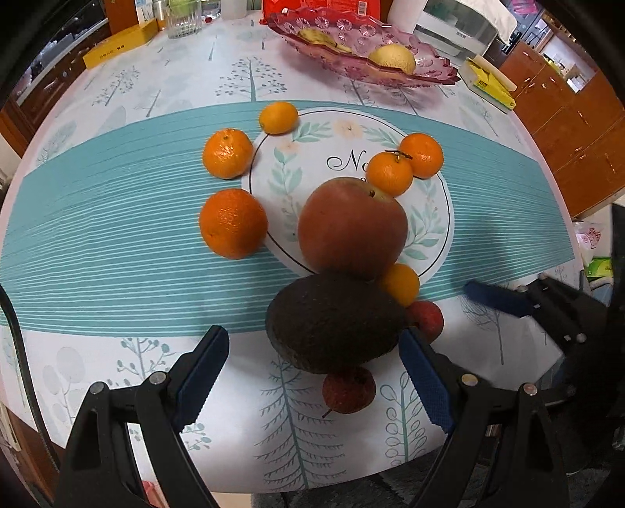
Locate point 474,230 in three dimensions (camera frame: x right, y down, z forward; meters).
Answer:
(0.174, -0.037, 0.212)

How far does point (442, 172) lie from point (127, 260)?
12.50 inches

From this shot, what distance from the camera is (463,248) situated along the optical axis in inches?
7.96

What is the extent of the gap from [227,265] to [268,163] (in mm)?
94

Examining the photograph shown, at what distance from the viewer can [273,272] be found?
167 millimetres

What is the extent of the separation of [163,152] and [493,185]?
15.51 inches

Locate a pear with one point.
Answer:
(393, 59)

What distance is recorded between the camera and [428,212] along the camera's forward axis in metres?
0.205

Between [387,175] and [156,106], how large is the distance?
10.72 inches

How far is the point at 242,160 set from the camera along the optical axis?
163mm

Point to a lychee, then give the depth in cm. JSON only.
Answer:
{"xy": [349, 391], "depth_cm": 12.5}

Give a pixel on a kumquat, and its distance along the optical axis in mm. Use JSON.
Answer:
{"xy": [400, 283], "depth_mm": 149}

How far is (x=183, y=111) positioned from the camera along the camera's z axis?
197mm

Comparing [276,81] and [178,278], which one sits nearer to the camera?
[178,278]

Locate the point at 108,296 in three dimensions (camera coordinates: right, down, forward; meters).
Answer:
(-0.161, 0.025, 0.139)

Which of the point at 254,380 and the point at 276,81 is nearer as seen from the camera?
the point at 254,380

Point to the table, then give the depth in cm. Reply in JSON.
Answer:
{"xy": [116, 242], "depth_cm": 15.1}

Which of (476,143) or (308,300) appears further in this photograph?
(476,143)

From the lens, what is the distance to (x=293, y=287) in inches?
4.85

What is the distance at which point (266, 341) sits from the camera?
0.503 feet

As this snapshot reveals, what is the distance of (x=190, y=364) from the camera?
7.9 centimetres
